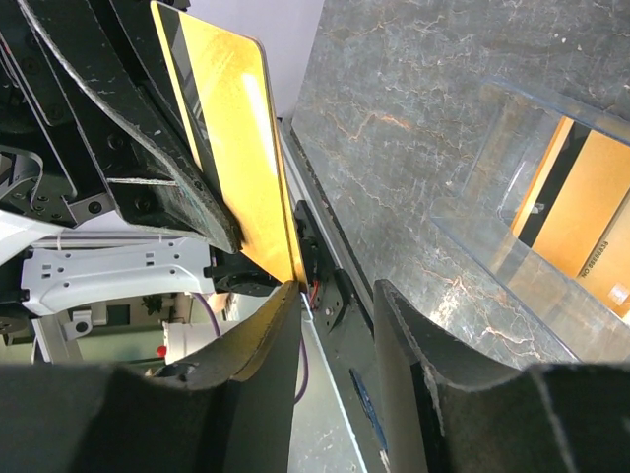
**Guess how far the surface at (226, 372) is from the lens.**
7.1 cm

**Could you estimate how far the surface at (571, 19) is from the camera?**
24.9 cm

**ok so the surface at (266, 391) and the surface at (422, 137), which one is further away from the camera in this shot**
the surface at (422, 137)

**what depth is the surface at (5, 274) at**
46.0 cm

**If I'm looking through this camera, how far away is the surface at (628, 165)?**
21.3 cm

**Along the viewing direction, how far away is the surface at (473, 321)?**
32.6 cm

**Q: distance between the surface at (266, 391) and the surface at (5, 274)?**
49.3 cm

